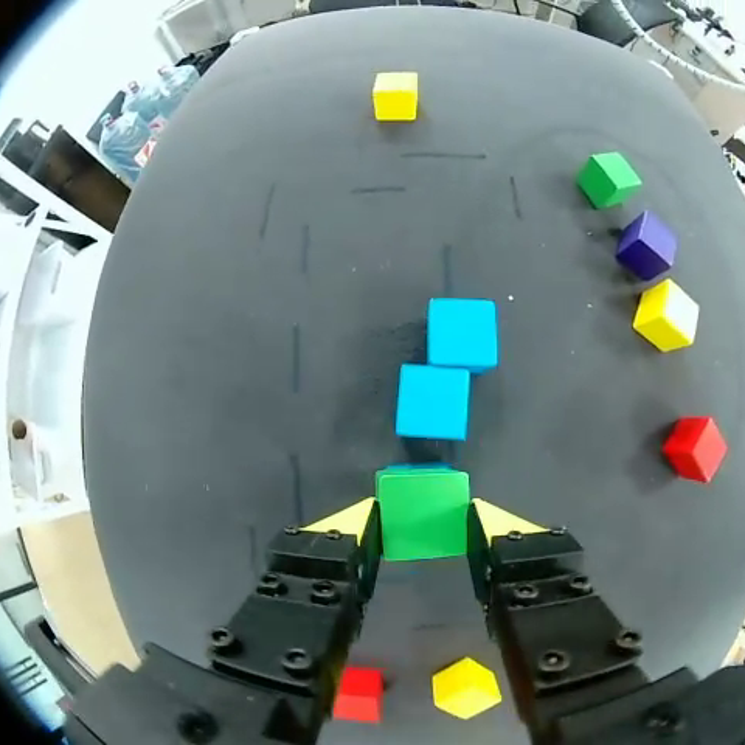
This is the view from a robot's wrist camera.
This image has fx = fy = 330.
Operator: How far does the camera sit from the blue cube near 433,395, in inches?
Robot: From the viewpoint of this photo, the blue cube near 433,395 is 5.4 in away.
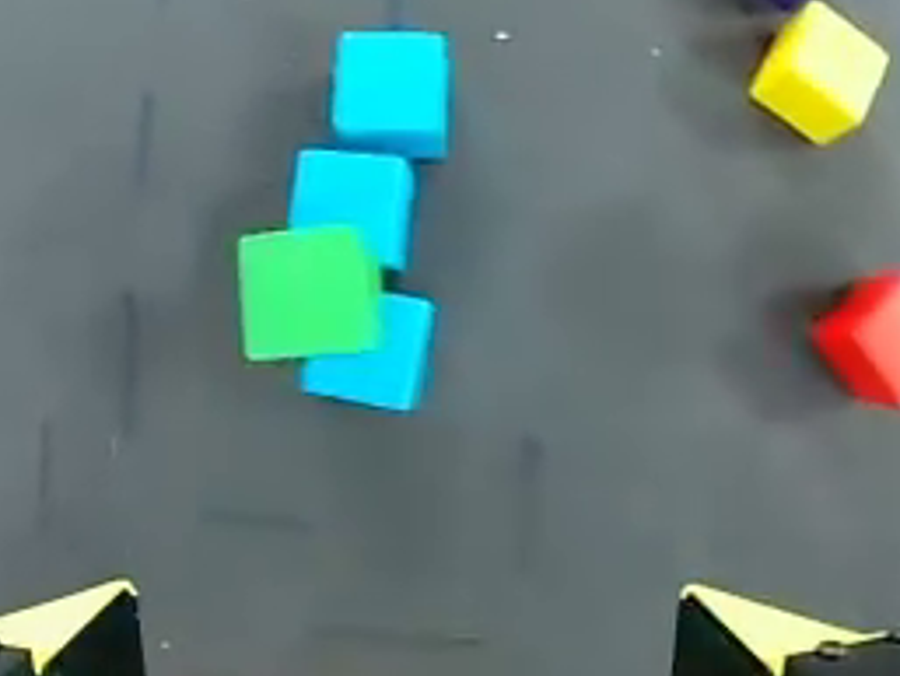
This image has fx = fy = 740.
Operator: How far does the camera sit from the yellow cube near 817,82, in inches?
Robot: From the viewpoint of this photo, the yellow cube near 817,82 is 7.3 in away.
